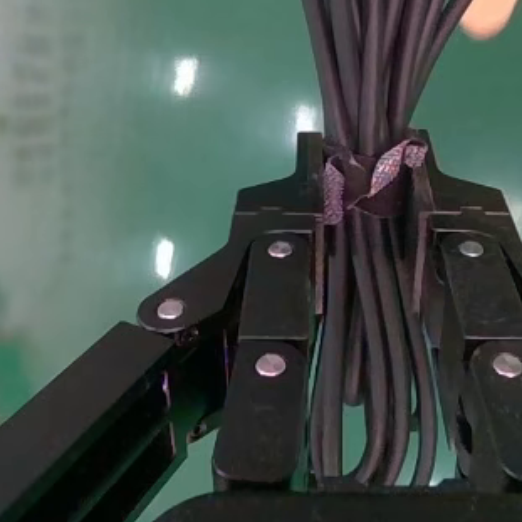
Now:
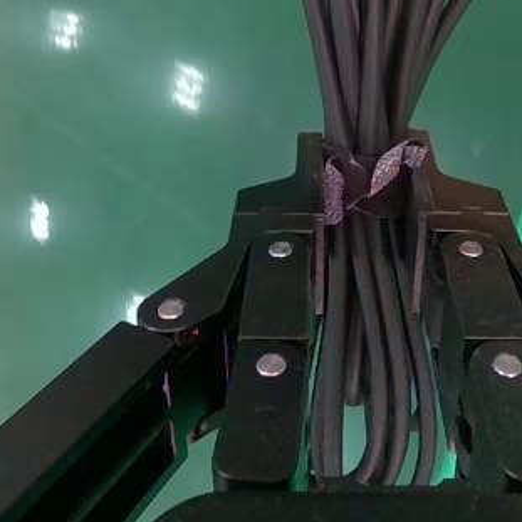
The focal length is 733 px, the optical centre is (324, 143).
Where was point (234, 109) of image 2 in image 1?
hidden
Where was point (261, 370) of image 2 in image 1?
on the gripper
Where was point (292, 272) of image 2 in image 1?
on the gripper
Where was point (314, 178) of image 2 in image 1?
on the gripper
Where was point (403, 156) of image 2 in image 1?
on the gripper
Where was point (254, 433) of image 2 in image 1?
on the gripper
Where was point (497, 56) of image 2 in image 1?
out of view
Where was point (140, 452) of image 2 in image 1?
on the gripper
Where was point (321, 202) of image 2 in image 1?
on the gripper
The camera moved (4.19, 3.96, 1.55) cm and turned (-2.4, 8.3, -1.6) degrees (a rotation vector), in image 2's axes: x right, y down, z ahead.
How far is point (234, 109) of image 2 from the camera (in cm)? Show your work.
Same point in image 1: hidden, so can't triangulate
Depth by eye ≈ 62.5 cm
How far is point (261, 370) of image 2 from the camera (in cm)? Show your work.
Same point in image 1: it moves with the camera, so can't triangulate
Depth by eye ≈ 9.5 cm
